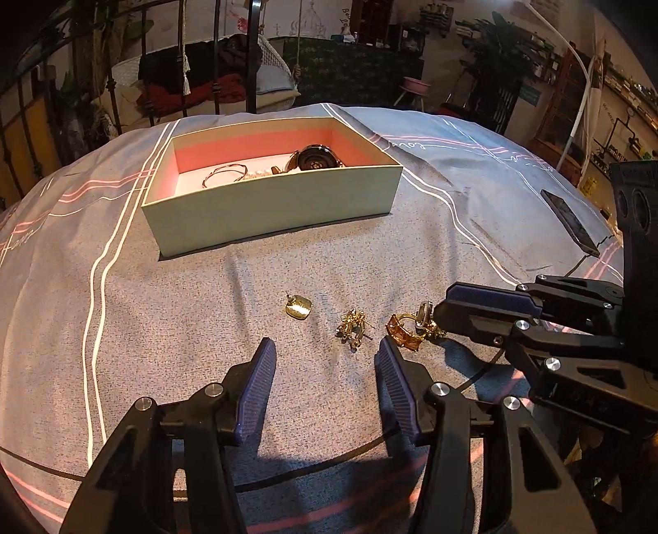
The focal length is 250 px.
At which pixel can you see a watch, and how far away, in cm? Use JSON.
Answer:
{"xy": [314, 158], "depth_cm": 22.4}

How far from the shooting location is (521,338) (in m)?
0.080

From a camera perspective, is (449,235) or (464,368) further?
(449,235)

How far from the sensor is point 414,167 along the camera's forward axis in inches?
10.84

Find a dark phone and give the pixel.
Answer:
[569, 221]

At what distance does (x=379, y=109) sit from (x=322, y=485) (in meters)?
0.618

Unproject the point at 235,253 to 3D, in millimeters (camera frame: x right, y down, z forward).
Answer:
(-65, -16, 168)

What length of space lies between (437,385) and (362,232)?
0.457ft

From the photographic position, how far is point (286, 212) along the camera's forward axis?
17.8cm

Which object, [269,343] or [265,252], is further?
[265,252]

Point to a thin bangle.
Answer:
(223,175)

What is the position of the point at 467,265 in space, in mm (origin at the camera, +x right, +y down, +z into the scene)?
(109, -9, 177)

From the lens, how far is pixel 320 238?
0.185m

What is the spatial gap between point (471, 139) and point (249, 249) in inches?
21.42

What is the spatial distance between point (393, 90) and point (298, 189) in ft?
10.070

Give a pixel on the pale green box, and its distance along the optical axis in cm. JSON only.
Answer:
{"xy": [270, 206], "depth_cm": 16.8}

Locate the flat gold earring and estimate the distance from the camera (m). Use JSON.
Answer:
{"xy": [299, 306], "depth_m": 0.143}

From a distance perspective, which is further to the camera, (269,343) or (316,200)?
(316,200)

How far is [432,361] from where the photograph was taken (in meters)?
0.126

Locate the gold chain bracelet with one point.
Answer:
(406,331)

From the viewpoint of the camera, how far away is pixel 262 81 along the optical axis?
1.066 meters

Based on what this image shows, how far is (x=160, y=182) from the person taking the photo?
16.6 cm

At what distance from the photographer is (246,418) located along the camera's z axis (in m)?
0.069
